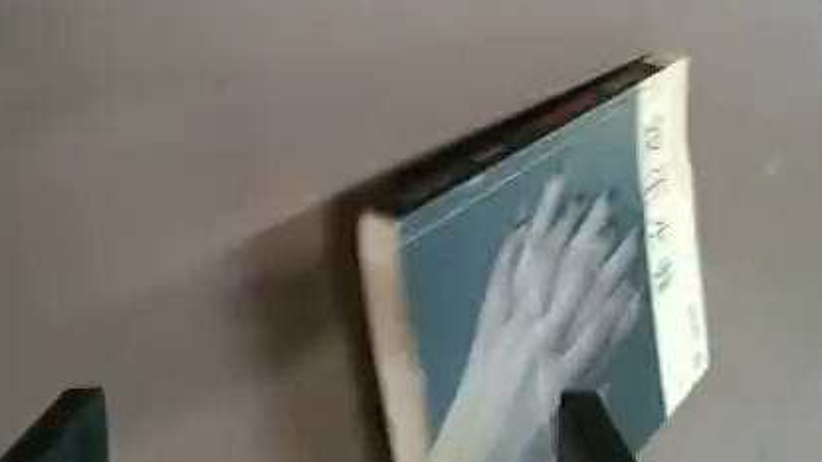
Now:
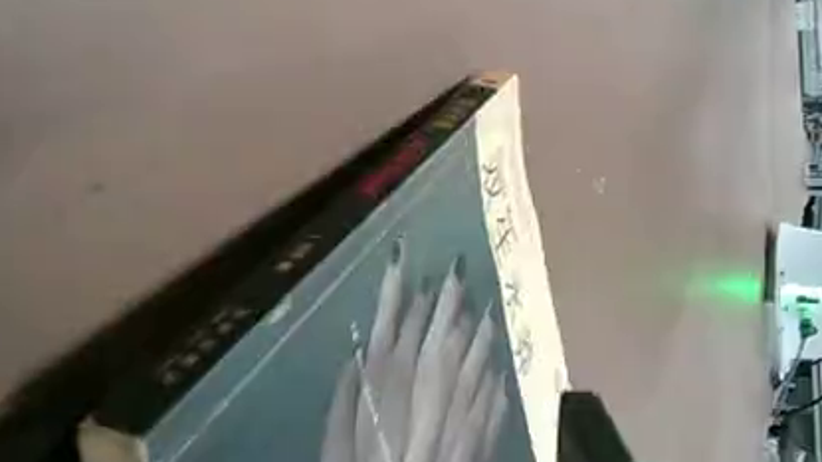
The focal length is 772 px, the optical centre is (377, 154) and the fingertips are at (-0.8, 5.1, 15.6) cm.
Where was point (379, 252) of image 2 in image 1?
[547, 165]
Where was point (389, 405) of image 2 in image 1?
[539, 270]
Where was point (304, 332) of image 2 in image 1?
[490, 199]
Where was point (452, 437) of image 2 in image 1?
[588, 313]
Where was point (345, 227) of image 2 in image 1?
[525, 141]
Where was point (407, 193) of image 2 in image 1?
[574, 129]
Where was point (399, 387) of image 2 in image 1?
[548, 261]
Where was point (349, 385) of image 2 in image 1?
[514, 246]
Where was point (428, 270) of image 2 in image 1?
[585, 189]
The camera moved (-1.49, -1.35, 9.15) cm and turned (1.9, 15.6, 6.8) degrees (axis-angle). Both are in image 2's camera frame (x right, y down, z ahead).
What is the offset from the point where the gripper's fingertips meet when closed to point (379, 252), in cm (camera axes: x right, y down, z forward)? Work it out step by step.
Match in image 1: (547, 165)
Lens distortion: small
With the camera's turn undone = (547, 165) rotated by (-1.9, -15.6, -6.8) degrees = (336, 183)
Shift in y = 183 - 252 = -69 px
Pixels from centre = 183 - 154 = 29 px
Depth = (focal length * move down - pixels from centre * move ahead) / shift = (772 * (-1.35) - 29 * 9.15) / (-69) = (-1042.2 - 265.35) / (-69) = -1307.55 / (-69) = 18.9 cm
Right of the camera = (x - centre x) * depth / focal length = (379 - 377) * 18.9 / 772 = 0.0 cm
Down from the camera = (y - centre y) * depth / focal length = (252 - 154) * 18.9 / 772 = 2.4 cm
Offset = (right, down, depth) - fingertips = (0.0, 2.4, 18.9) - (-0.8, 5.1, 15.6) = (0.8, -2.7, 3.3) cm
Between the fingers? no
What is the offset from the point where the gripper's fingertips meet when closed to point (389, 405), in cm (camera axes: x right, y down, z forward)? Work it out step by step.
Match in image 1: (539, 270)
Lens distortion: small
With the camera's turn undone = (539, 270) rotated by (-1.9, -15.6, -6.8) degrees = (341, 286)
Shift in y = 286 - 405 = -119 px
Pixels from centre = 286 - 154 = 132 px
Depth = (focal length * move down - pixels from centre * move ahead) / shift = (772 * (-1.35) - 132 * 9.15) / (-119) = (-1042.2 - 1207.8) / (-119) = -2250 / (-119) = 18.9 cm
Right of the camera = (x - centre x) * depth / focal length = (389 - 377) * 18.9 / 772 = 0.3 cm
Down from the camera = (y - centre y) * depth / focal length = (405 - 154) * 18.9 / 772 = 6.1 cm
Offset = (right, down, depth) - fingertips = (0.3, 6.1, 18.9) - (-0.8, 5.1, 15.6) = (1.1, 1.0, 3.3) cm
Between the fingers? no
